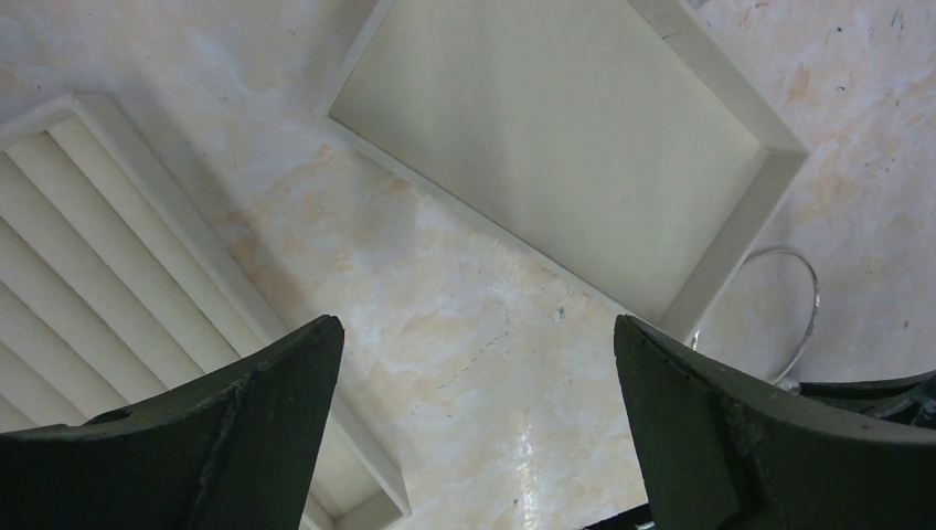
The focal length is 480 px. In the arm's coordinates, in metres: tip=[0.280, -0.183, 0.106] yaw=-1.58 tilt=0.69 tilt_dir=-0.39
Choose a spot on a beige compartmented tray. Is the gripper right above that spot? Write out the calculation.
Beige compartmented tray: pixel (566, 115)
Spot straight below the gripper: (419, 262)
Error right in the picture ≈ 0.073 m
Error up in the picture ≈ 0.071 m
Picture right, in the arm's axes = (cos(yaw), sin(yaw)) = (cos(-1.58), sin(-1.58)) = (-0.009, -1.000)
Picture up, in the arm's axes = (-sin(yaw), cos(yaw)) = (1.000, -0.009)
Move = error right × picture right + error up × picture up = 0.073 × (-0.009, -1.000) + 0.071 × (1.000, -0.009) = (0.070, -0.074) m
Target = tip + move = (0.280, -0.183) + (0.070, -0.074) = (0.350, -0.257) m
Length of the move = √(0.070² + (-0.074)²) = 0.102 m
Lined up (within 0.02 m)? 0.102 ≥ 0.02, so no
